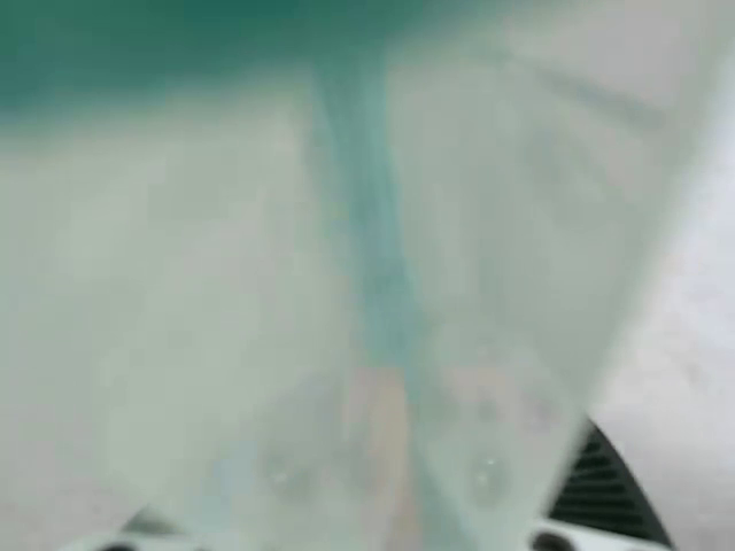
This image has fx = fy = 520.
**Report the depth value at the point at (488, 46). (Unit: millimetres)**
188 mm

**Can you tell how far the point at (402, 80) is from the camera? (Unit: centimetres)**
18.4 cm

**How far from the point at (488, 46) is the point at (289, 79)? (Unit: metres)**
0.073 m

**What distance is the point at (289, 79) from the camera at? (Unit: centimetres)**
18.7 cm

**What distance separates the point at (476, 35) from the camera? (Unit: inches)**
7.5 in

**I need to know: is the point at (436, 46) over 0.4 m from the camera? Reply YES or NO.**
NO

